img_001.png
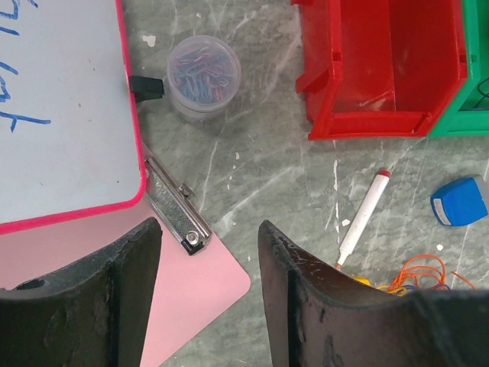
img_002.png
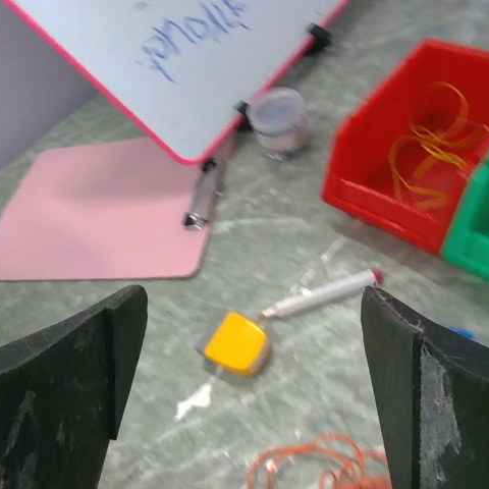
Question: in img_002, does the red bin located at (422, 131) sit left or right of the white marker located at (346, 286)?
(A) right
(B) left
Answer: A

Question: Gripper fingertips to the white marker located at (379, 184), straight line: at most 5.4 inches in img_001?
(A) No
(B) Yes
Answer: A

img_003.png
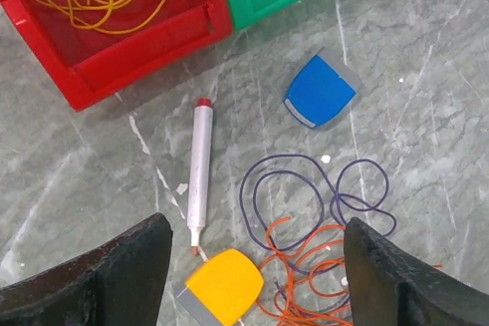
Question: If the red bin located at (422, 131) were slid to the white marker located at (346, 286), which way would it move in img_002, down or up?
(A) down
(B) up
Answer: A

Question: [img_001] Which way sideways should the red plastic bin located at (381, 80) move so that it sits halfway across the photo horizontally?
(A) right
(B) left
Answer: B

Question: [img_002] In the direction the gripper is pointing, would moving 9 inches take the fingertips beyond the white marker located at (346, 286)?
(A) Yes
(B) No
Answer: A

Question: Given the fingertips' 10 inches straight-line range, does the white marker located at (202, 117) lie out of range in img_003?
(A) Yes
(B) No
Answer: B

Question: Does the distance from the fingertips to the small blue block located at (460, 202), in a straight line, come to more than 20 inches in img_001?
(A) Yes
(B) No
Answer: B

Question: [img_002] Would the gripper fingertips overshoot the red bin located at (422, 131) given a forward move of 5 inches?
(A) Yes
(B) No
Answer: B

